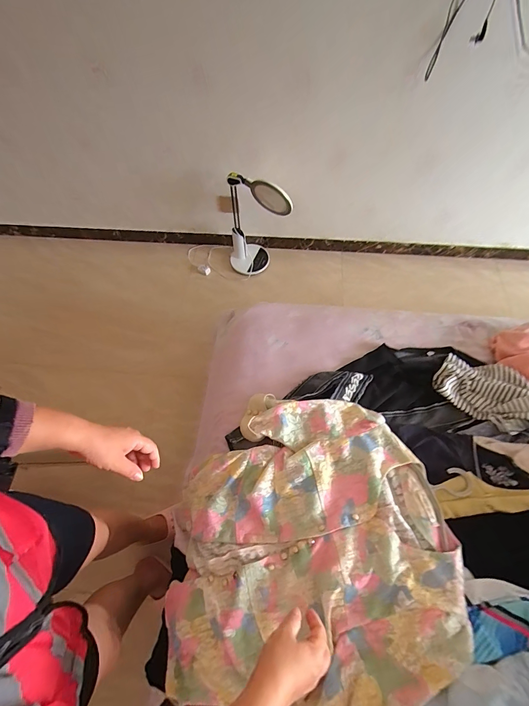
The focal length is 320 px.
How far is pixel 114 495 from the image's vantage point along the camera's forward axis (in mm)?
1127

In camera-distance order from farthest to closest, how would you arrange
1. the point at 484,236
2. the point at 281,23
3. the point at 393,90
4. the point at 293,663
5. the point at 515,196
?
the point at 484,236
the point at 515,196
the point at 393,90
the point at 281,23
the point at 293,663

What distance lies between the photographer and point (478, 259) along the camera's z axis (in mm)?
1560

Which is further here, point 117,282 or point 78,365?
point 117,282

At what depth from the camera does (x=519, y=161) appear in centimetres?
118.2

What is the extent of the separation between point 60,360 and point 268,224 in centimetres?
115.4

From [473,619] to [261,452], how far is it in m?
0.478

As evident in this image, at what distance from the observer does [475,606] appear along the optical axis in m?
0.576

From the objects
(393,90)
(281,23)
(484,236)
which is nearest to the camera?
(281,23)

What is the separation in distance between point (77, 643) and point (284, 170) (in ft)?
4.641

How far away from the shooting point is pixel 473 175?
1247mm

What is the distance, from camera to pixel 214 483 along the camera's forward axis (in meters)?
0.740

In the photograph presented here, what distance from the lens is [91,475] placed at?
3.680 ft

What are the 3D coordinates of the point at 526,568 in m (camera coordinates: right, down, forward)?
(0.473, 0.389, 0.578)

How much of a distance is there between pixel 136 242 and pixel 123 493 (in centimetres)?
124.1

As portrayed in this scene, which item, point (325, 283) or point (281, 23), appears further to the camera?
point (325, 283)

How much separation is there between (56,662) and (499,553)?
2.386ft

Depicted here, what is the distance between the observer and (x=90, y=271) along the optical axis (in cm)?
164.7

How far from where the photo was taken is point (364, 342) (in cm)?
90.1

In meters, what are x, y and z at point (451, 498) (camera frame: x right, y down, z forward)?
(0.390, 0.302, 0.667)

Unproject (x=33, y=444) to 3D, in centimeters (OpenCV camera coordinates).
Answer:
(-29.5, 11.6, 40.8)

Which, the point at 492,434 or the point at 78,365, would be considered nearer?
the point at 492,434

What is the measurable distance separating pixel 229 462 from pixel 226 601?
25.9 cm
